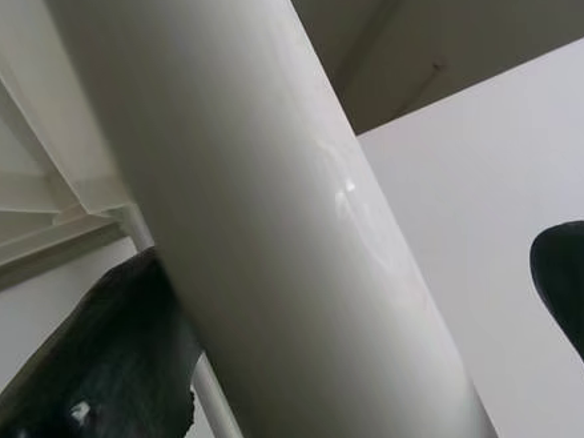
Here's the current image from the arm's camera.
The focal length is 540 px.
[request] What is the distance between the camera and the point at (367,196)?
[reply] About 72 mm.
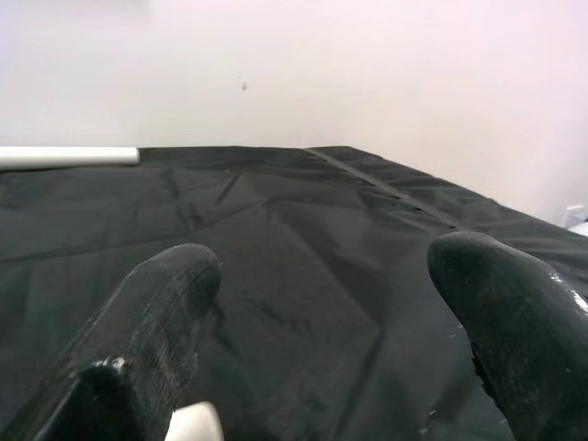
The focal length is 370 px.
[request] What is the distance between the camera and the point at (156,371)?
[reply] About 64 mm.
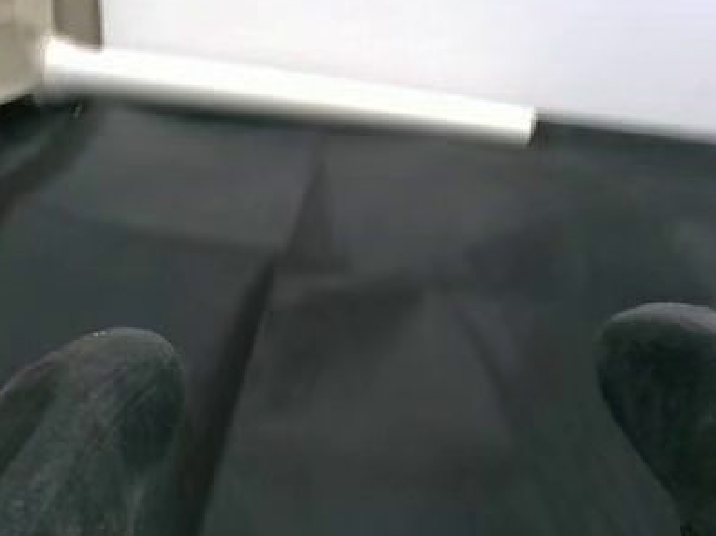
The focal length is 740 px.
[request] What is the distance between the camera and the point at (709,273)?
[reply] About 355 mm.
